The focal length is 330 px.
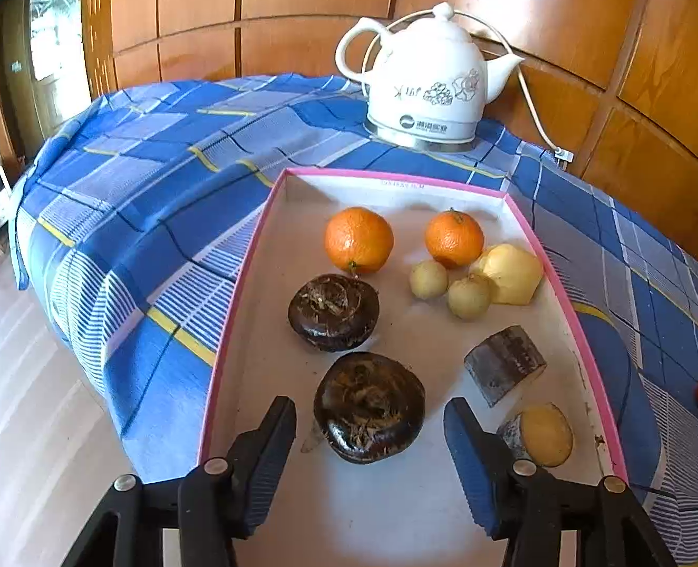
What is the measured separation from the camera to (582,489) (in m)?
0.056

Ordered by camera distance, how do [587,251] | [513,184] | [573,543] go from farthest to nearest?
[513,184]
[587,251]
[573,543]

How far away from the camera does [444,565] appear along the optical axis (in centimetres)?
9.4

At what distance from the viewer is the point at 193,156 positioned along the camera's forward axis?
0.297 m

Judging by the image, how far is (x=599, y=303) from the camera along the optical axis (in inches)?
7.56

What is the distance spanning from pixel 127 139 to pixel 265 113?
0.263m

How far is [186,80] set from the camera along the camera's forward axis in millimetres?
624

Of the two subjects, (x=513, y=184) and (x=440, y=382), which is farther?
(x=513, y=184)

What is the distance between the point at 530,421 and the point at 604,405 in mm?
53

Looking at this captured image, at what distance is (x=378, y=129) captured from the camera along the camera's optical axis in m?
0.385

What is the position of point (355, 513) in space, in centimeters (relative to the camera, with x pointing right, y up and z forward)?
(0.1, -9.6, 11.1)

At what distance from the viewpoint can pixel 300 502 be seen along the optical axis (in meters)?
0.113

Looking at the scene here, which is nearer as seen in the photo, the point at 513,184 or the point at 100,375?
the point at 100,375

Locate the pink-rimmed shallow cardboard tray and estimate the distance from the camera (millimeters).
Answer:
(245, 277), 167 millimeters

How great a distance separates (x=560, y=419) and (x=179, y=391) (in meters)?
0.194

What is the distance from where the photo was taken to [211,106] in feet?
1.592

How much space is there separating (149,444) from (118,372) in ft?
0.161

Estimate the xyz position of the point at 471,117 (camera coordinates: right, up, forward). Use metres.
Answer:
(0.147, 0.210, 0.345)

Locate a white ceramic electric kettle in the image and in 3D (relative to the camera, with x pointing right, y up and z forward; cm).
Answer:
[424,82], at (8.0, 23.2, 31.1)
